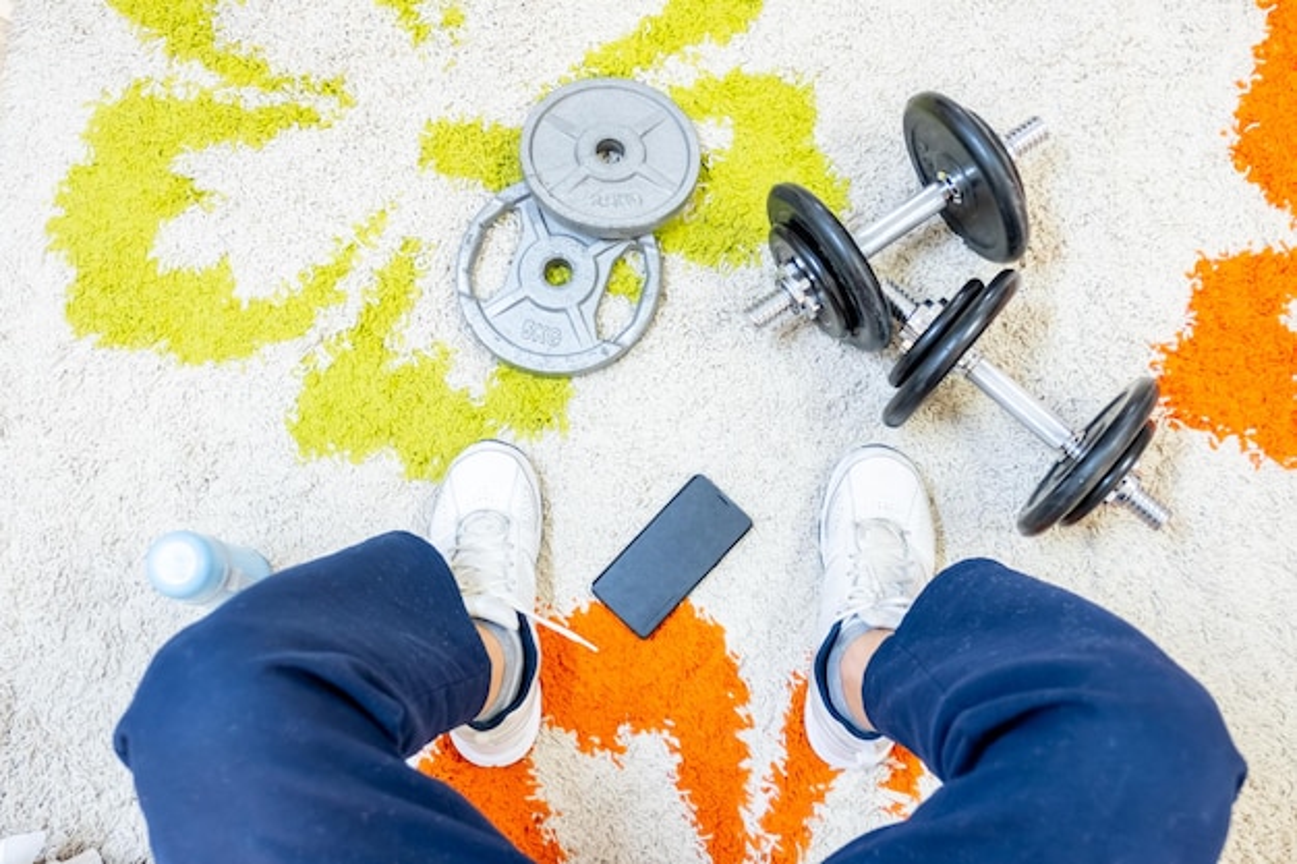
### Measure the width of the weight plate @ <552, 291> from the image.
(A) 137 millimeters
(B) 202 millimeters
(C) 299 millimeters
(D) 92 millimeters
(B)

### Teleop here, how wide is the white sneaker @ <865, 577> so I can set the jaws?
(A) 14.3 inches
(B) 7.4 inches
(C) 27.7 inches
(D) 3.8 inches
(D)

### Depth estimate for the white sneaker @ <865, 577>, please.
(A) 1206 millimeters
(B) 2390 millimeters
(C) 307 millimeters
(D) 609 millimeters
(A)

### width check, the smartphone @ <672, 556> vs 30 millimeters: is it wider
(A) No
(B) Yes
(B)

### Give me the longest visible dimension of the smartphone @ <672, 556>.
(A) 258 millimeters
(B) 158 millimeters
(B)

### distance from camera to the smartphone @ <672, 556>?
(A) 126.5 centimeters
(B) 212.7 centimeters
(A)

